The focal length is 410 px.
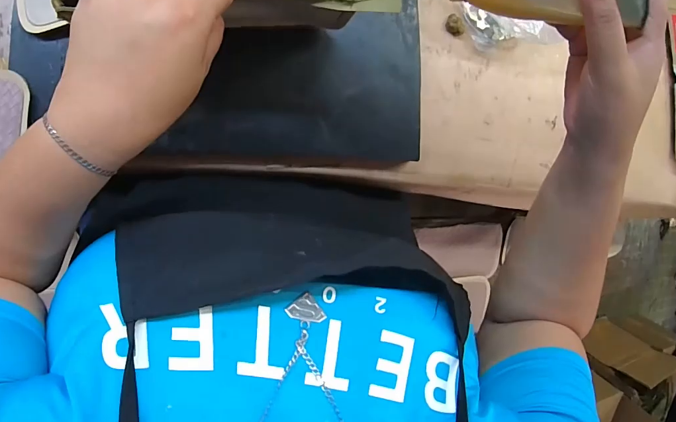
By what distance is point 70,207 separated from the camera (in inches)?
8.46

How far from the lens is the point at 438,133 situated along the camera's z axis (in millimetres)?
421

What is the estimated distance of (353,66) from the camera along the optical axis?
14.45 inches

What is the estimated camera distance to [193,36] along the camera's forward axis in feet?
0.640

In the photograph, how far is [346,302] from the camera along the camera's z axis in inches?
9.55

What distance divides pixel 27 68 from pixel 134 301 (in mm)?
266

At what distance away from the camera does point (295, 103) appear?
1.178 feet

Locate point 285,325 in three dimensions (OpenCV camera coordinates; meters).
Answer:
(-0.028, 0.064, 0.222)

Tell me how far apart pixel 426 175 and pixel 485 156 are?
0.261ft

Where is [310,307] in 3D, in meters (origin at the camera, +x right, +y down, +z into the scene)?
(-0.015, 0.056, 0.234)

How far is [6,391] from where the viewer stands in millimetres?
133

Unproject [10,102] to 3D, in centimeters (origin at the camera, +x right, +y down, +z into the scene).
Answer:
(-29.4, -10.4, 27.6)

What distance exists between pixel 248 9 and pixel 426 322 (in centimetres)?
26.8

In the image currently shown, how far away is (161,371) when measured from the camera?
18.1 centimetres

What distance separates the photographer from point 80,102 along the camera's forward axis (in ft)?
0.580
